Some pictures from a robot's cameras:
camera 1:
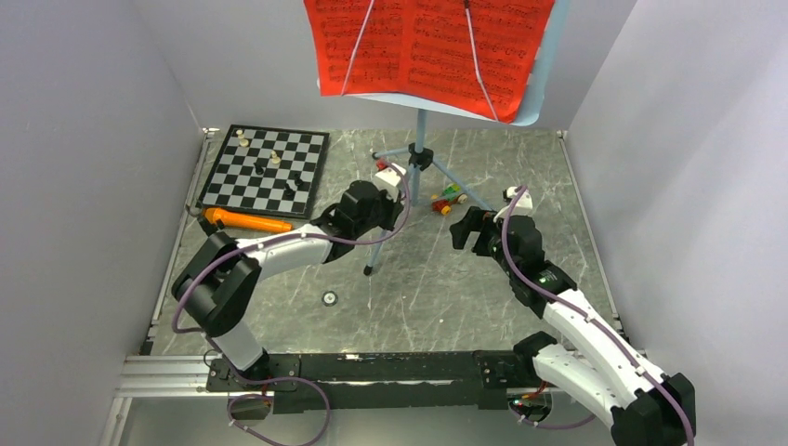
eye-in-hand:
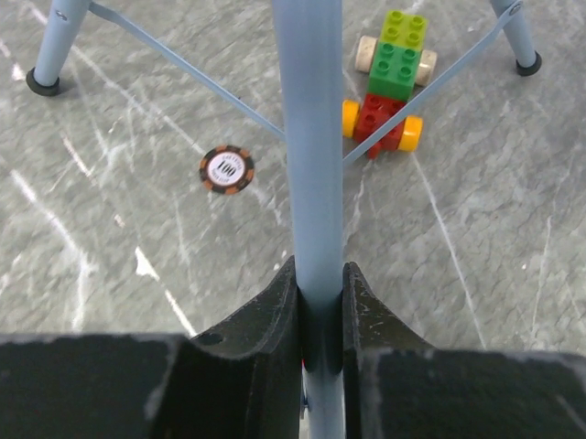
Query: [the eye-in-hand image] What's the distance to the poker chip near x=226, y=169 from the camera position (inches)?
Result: 11.6 in
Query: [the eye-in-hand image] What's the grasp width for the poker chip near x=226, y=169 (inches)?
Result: 1.6 in
